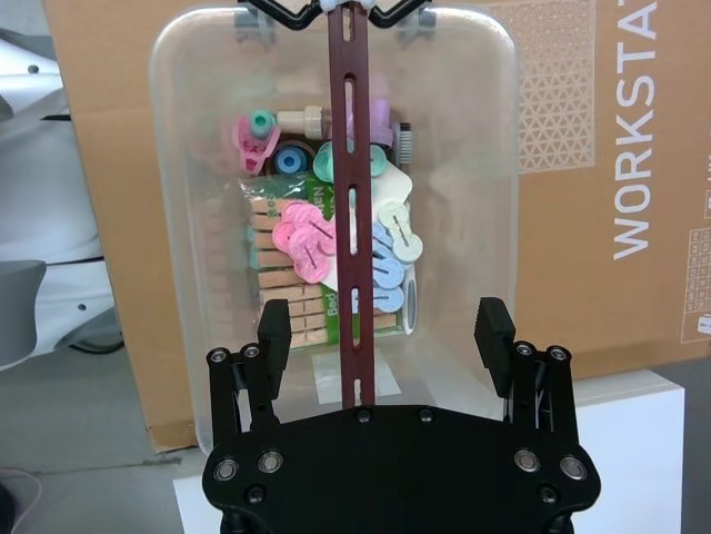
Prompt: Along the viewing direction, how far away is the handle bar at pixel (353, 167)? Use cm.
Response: 20

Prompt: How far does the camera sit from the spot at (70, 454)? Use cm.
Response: 92

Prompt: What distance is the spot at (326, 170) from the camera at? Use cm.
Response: 34

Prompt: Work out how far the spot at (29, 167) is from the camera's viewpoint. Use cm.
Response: 47

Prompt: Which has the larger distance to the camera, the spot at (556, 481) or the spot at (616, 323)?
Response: spot at (616, 323)

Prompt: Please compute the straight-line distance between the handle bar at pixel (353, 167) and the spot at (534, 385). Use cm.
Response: 12

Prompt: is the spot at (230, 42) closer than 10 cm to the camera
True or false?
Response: False.

